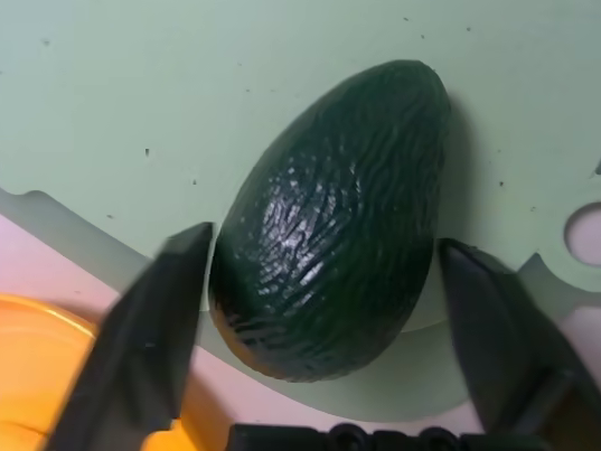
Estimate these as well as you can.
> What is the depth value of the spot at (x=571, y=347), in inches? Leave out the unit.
3.2
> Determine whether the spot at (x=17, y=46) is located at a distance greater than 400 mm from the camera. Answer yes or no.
no
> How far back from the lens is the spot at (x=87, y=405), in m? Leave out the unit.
0.066
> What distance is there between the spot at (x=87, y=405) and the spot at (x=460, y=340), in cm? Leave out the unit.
8.4
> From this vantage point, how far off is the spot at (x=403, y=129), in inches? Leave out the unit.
4.0
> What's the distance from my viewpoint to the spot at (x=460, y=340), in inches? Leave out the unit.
4.3
